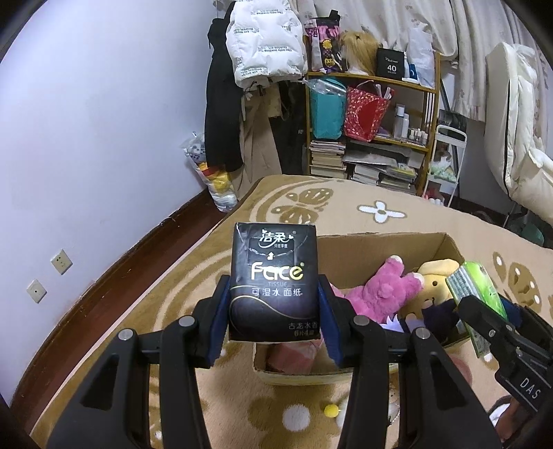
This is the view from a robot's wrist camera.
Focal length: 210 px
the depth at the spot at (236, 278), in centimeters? 10.4 cm.
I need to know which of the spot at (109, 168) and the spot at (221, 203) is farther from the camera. The spot at (221, 203).
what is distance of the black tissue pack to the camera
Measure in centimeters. 10.4 cm.
